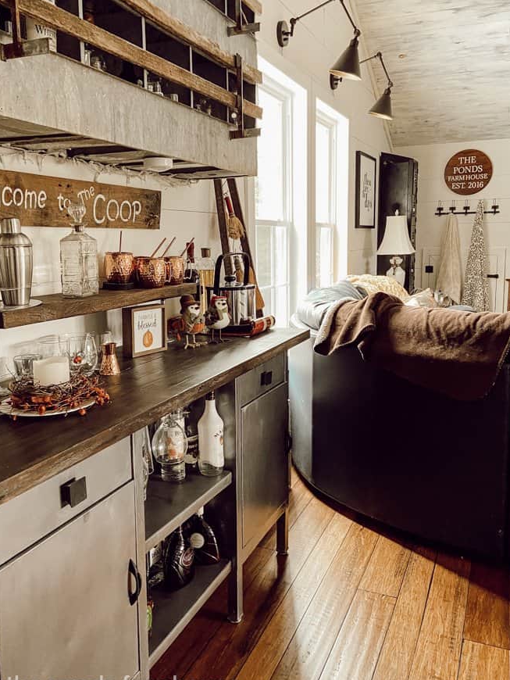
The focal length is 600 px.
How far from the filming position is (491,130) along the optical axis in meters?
5.80

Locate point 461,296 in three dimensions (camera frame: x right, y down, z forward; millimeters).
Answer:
(2069, -434, 6032)

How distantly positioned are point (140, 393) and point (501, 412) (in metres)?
1.46

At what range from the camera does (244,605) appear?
216 cm

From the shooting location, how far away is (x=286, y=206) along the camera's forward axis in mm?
3808

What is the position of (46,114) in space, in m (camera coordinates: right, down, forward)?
(-0.45, -0.49, 1.29)

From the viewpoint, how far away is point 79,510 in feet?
4.16

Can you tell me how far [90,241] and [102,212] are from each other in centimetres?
29

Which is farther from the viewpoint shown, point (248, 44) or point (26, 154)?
point (248, 44)

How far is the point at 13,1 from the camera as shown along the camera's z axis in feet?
3.73

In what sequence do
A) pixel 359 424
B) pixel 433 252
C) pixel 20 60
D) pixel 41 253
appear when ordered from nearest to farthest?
1. pixel 20 60
2. pixel 41 253
3. pixel 359 424
4. pixel 433 252

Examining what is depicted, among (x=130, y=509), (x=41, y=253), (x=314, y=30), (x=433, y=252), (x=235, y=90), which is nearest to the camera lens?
(x=130, y=509)

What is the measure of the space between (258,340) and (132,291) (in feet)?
2.01

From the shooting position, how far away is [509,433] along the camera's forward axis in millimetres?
2332

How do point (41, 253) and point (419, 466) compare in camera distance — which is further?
point (419, 466)

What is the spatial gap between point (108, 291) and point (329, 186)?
10.4 ft

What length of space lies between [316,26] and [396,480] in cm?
289

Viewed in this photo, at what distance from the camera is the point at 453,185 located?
6.12 m

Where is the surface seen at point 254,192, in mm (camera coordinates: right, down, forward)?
(-4, -780, 3177)

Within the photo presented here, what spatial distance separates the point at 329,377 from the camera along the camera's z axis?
9.09ft

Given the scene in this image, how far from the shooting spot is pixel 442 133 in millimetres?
5960

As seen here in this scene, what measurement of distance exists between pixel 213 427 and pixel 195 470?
170 millimetres

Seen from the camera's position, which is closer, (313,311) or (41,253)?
(41,253)
